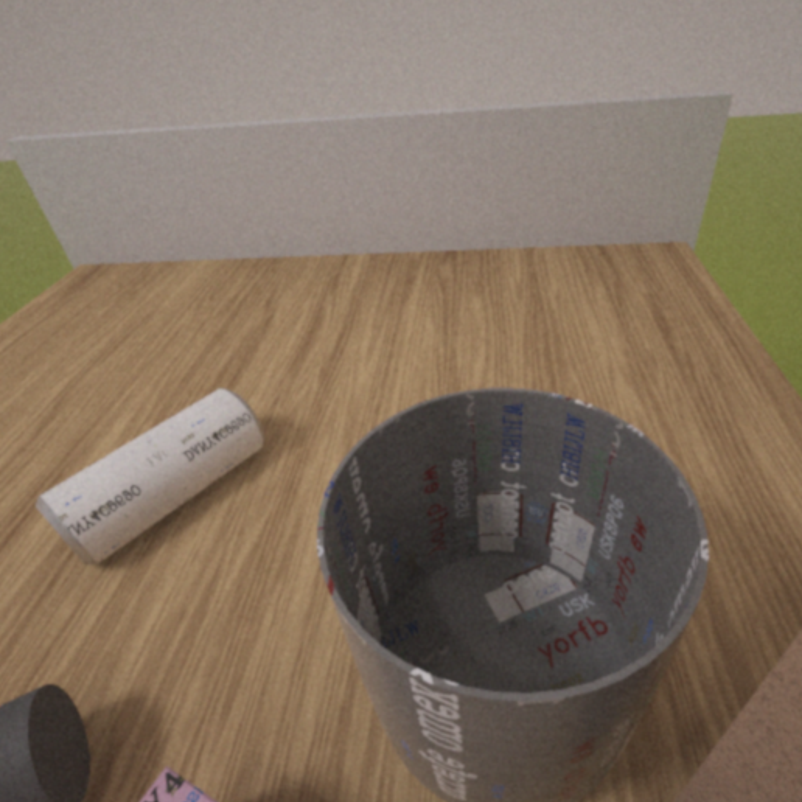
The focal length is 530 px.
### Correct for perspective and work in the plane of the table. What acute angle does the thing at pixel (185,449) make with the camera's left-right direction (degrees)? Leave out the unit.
48

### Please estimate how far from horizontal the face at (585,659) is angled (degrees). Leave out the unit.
0

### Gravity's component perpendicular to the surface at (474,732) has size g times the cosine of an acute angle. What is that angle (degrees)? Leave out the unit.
90

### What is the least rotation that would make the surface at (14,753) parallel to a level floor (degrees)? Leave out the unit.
22

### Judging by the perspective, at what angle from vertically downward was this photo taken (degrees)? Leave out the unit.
52

